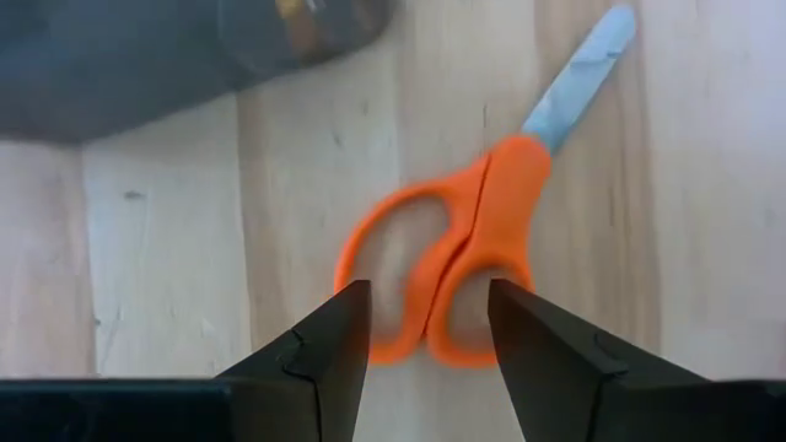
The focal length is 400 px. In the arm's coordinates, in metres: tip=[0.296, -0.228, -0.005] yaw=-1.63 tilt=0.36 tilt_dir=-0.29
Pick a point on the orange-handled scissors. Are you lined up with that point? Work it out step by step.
Orange-handled scissors: pixel (455, 264)
Going straight down, the gripper lands at: (431, 292)
Error right in the picture ≈ 0.007 m
Error up in the picture ≈ 0.008 m
Picture right, in the arm's axes = (cos(yaw), sin(yaw)) = (cos(-1.63), sin(-1.63)) = (-0.059, -0.998)
Picture up, in the arm's axes = (-sin(yaw), cos(yaw)) = (0.998, -0.059)
Move = error right · picture right + error up · picture up = 0.007 · (-0.059, -0.998) + 0.008 · (0.998, -0.059) = (0.008, -0.007) m
Target = tip + move = (0.296, -0.228) + (0.008, -0.007) = (0.304, -0.235) m
Distance to move = √(0.008² + (-0.007)²) = 0.011 m
Lined up (within 0.02 m)? 0.011 < 0.02, so yes
